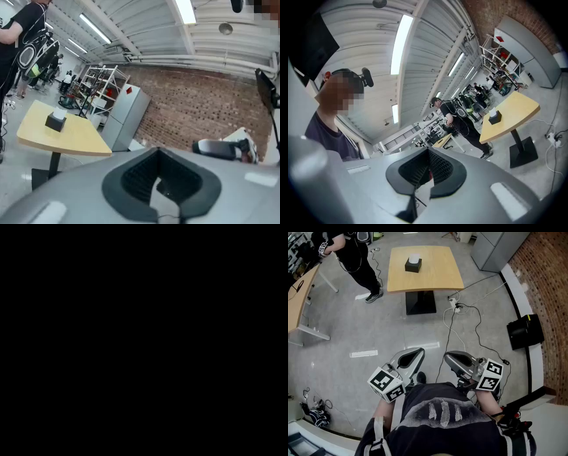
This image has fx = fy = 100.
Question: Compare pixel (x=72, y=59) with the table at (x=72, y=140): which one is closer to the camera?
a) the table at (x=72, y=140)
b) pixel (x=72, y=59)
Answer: a

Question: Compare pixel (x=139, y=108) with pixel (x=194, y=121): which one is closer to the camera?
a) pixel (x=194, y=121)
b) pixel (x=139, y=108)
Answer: a

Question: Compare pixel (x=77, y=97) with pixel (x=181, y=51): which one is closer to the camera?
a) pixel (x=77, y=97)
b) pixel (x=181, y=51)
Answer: b

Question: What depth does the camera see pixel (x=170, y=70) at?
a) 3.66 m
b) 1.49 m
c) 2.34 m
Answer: c

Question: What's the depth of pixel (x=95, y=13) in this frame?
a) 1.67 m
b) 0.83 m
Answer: a

